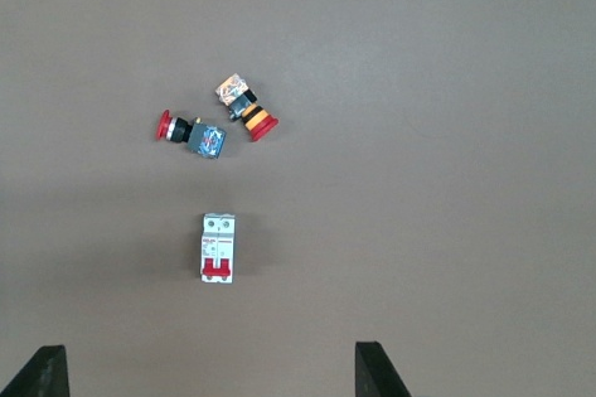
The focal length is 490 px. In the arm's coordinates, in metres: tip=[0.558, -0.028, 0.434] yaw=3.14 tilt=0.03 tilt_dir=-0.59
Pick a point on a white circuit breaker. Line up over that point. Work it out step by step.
White circuit breaker: at (217, 248)
Going straight down, the gripper lands at: (240, 187)
Gap right in the picture ≈ -0.025 m
Gap up in the picture ≈ -0.060 m
Picture right, in the arm's axes = (cos(yaw), sin(yaw)) = (cos(3.14), sin(3.14)) = (-1.000, 0.002)
Picture up, in the arm's axes = (-sin(yaw), cos(yaw)) = (-0.002, -1.000)
Move = gap right × picture right + gap up × picture up = -0.025 × (-1.000, 0.002) + (-0.060) × (-0.002, -1.000) = (0.025, 0.060) m
New position = tip + move = (0.558, -0.028) + (0.025, 0.060) = (0.583, 0.032) m
Distance to move = √(0.025² + 0.060²) = 0.065 m
Lined up already (within 0.02 m)? 0.065 ≥ 0.02, so no
